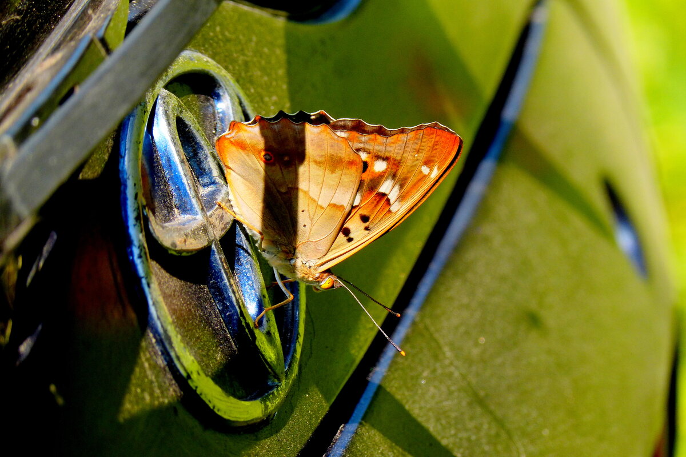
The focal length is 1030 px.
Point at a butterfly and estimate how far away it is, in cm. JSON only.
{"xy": [327, 187], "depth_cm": 18.9}
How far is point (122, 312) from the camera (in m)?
0.147
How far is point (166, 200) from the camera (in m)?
0.160
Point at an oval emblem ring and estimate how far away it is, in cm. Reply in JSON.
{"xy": [202, 248], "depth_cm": 16.1}
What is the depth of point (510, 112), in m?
0.235
